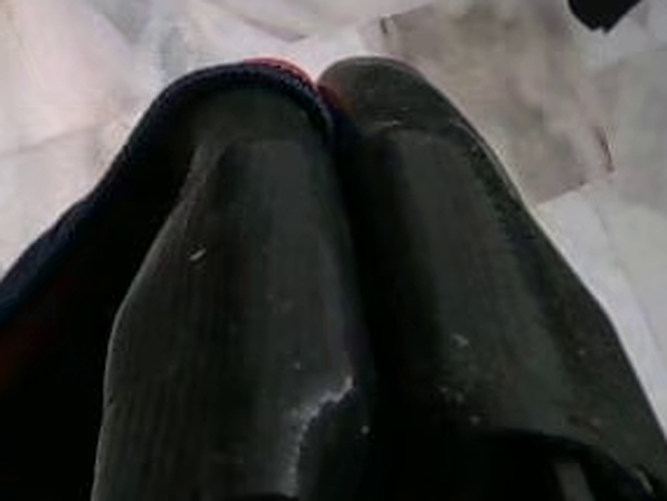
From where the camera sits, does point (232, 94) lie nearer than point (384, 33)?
yes
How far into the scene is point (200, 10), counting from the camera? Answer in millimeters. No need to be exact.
1074 mm
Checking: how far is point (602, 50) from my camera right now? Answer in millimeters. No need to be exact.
1326 mm
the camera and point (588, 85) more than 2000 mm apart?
no
